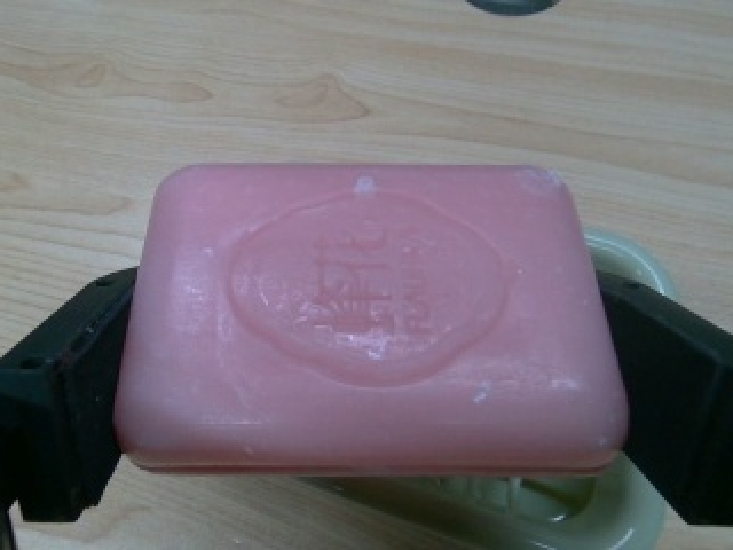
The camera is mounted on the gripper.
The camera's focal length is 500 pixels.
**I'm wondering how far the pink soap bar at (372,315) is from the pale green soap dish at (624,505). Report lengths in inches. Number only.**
3.3

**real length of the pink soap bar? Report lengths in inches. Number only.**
2.8

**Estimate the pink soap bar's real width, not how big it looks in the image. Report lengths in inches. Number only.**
1.9

